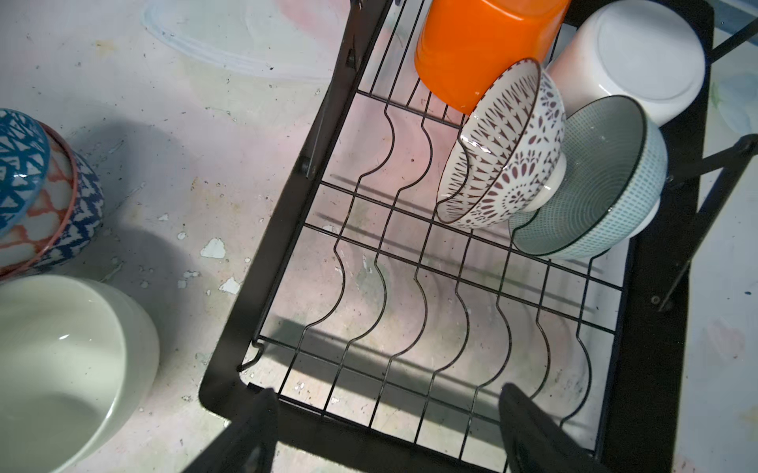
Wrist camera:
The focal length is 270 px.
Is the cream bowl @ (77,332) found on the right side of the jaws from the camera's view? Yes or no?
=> no
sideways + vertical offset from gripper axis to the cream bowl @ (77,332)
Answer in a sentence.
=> Shift 26.0 cm to the left and 7.4 cm down.
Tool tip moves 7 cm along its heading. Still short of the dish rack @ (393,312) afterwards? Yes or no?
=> yes
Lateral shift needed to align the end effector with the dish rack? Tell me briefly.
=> Best guess: 0.8 cm to the right.
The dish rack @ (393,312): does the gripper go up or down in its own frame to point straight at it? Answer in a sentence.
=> In the tool frame, the vertical direction toward the dish rack @ (393,312) is down.
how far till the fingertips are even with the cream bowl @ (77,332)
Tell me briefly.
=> Roughly 10.5 cm.
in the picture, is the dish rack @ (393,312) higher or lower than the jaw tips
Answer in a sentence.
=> In the picture, the dish rack @ (393,312) appears higher than the jaw tips.
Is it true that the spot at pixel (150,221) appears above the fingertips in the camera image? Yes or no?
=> Yes.
